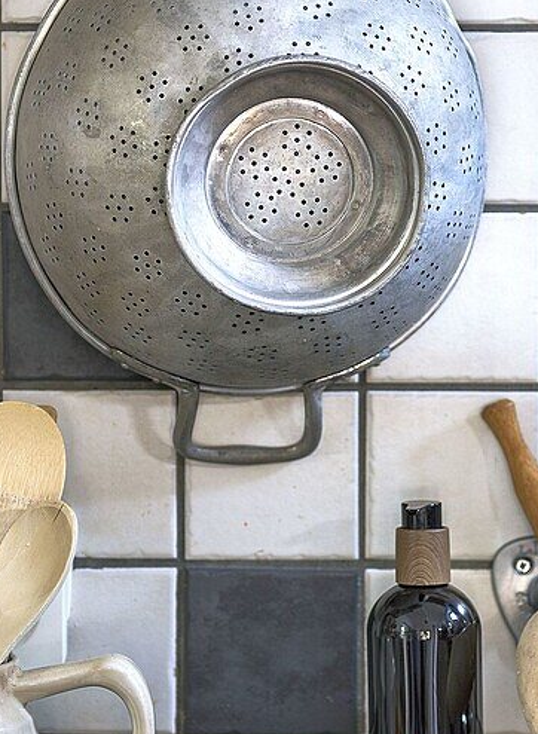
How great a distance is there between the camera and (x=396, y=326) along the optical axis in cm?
103

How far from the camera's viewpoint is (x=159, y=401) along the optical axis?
1078 mm

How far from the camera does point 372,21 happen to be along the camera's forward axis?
985 millimetres

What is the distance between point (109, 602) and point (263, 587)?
0.11m

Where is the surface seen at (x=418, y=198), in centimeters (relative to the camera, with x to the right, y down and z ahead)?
(10, -11, 98)

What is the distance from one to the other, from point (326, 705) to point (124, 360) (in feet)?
0.94

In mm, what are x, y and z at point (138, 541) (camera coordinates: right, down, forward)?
(-93, 125, 1083)

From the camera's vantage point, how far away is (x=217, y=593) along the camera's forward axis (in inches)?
42.6

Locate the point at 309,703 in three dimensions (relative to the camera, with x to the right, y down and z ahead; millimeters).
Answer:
(29, 241, 1083)

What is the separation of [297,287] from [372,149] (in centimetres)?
10

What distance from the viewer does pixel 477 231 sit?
3.49ft

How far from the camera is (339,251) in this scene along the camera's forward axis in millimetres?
1012

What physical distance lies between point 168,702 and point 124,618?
0.22ft

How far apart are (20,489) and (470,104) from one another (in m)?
0.40

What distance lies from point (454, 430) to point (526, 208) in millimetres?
166

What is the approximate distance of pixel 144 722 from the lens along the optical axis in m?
0.93

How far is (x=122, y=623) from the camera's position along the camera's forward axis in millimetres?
1085

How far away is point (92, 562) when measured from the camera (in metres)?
1.08
